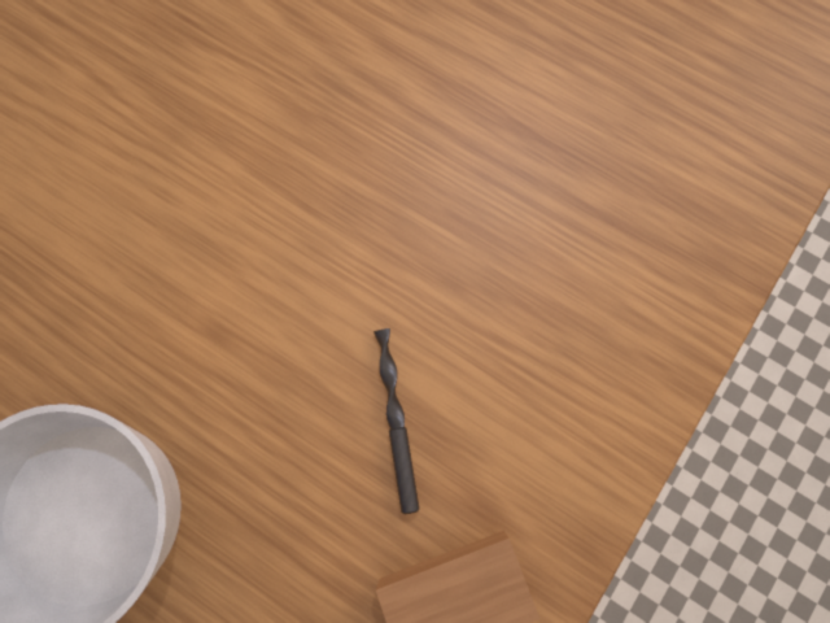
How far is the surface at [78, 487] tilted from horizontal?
Approximately 0°
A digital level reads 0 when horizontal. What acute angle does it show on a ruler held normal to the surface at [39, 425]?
Approximately 13°
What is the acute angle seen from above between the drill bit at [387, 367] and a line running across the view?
Approximately 81°
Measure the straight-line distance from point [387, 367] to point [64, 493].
Approximately 20.5 centimeters
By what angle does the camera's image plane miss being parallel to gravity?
Approximately 79°
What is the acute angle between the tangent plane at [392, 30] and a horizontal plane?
Approximately 0°
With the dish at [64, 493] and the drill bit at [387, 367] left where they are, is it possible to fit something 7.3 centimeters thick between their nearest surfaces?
Yep
